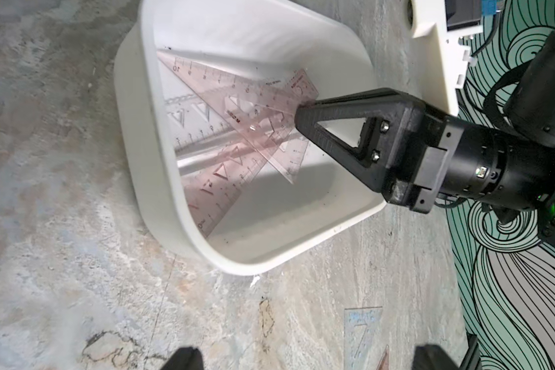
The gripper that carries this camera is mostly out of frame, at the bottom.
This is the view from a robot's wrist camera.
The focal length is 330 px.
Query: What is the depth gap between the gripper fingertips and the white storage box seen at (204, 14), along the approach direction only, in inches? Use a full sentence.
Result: The forward distance from the fingertips along the approach axis to the white storage box seen at (204, 14) is 7.1 in.
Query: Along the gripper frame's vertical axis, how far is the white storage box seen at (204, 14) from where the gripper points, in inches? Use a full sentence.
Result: The gripper-frame vertical offset from the gripper line to the white storage box seen at (204, 14) comes out to 3.0 in up.
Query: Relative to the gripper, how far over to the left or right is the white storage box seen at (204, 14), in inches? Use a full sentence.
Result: The lateral offset of the white storage box seen at (204, 14) from the gripper fingertips is 2.7 in to the left.
